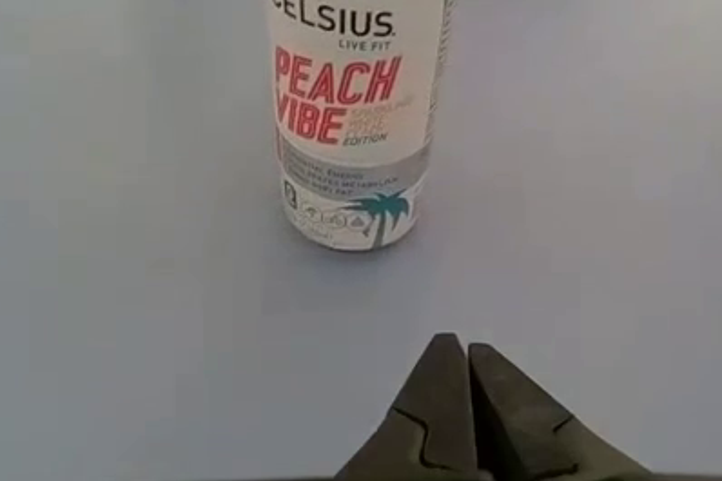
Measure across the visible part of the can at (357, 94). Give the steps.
True size ≈ 5.1 cm
Edge pixels: (273, 94), (436, 94)
Size in the image = 436 − 273 = 163 px
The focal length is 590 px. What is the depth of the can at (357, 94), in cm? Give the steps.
Depth = focal length × true size / size in the image = 590 × 5.1 / 163 = 18.5 cm
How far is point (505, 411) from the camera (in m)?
0.076
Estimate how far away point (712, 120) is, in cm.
31.1
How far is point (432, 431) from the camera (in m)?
0.070
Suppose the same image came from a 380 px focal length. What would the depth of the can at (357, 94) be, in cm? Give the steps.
Depth = focal length × true size / size in the image = 380 × 5.1 / 163 = 11.9 cm
